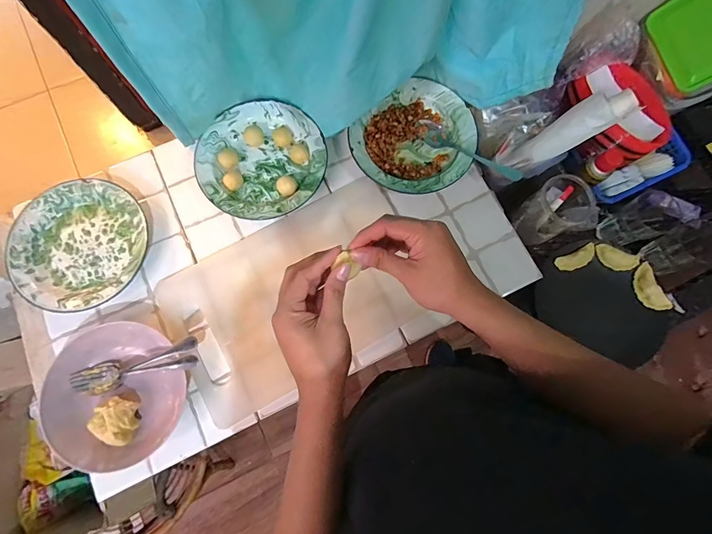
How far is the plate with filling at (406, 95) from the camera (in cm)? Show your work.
Edge pixels: (369, 178), (464, 102)
Physical size ~ 20.8 cm
Apparent size = sqrt((464 - 369)**2 + (178 - 102)**2) = 122 px
Focal length ~ 380 px
Distance = focal length * physical size / apparent size = 380 * 20.8 / 122 = 64.8 cm
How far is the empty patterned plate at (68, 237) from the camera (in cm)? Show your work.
Edge pixels: (5, 244), (148, 244)
Physical size ~ 22.8 cm
Apparent size = 148 - 5 = 143 px
Distance = focal length * physical size / apparent size = 380 * 22.8 / 143 = 60.6 cm
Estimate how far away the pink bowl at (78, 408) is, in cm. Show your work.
Edge pixels: (112, 322), (112, 472)
Physical size ~ 21.5 cm
Apparent size = 472 - 322 = 150 px
Distance = focal length * physical size / apparent size = 380 * 21.5 / 150 = 54.5 cm
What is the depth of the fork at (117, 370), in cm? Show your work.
Edge pixels: (70, 386), (196, 348)
Physical size ~ 19.0 cm
Apparent size = sqrt((196 - 70)**2 + (386 - 348)**2) = 132 px
Distance = focal length * physical size / apparent size = 380 * 19.0 / 132 = 54.7 cm
